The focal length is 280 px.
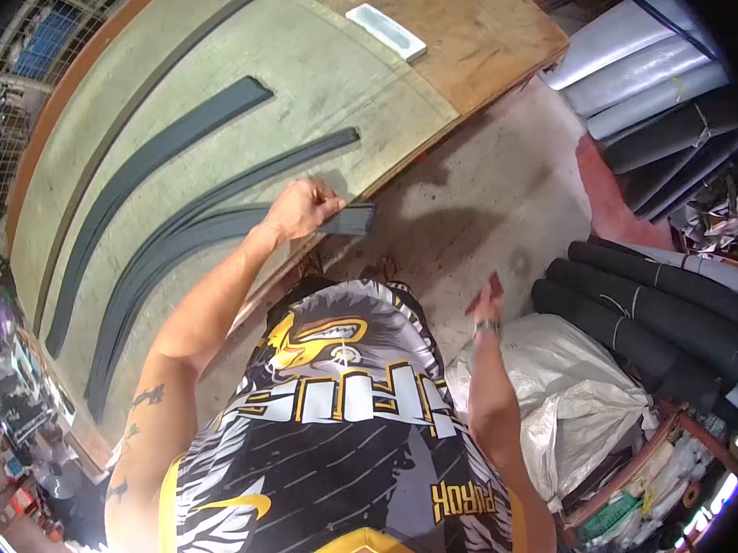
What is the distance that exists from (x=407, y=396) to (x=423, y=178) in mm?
1208

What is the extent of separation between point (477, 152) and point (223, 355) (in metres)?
1.68

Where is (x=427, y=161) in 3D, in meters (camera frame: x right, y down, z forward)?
(0.288, -0.553, 1.267)

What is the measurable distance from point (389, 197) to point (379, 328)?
1038 millimetres

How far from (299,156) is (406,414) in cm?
43.1

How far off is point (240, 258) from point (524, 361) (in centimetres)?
103.4

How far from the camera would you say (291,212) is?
375 millimetres

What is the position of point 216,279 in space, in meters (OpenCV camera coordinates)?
(-0.192, 0.002, 0.322)

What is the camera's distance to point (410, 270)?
134.2 centimetres

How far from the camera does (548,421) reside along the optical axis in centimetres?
71.0

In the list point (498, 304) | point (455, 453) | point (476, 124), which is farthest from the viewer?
point (476, 124)

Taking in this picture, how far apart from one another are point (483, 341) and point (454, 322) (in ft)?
2.96

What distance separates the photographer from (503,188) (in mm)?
1306

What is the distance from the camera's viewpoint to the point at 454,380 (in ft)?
3.94

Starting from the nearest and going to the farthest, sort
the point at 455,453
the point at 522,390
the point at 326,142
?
the point at 455,453, the point at 326,142, the point at 522,390

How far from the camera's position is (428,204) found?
51.18 inches

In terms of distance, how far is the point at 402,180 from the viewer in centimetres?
126.7

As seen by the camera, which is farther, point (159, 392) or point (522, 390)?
point (522, 390)

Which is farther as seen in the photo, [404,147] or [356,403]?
[404,147]

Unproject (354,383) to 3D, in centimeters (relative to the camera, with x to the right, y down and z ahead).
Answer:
(-1.2, 9.5, 24.2)

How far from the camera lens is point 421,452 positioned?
18.7cm

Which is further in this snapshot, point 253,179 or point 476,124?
point 476,124

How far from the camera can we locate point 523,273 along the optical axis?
136.9cm
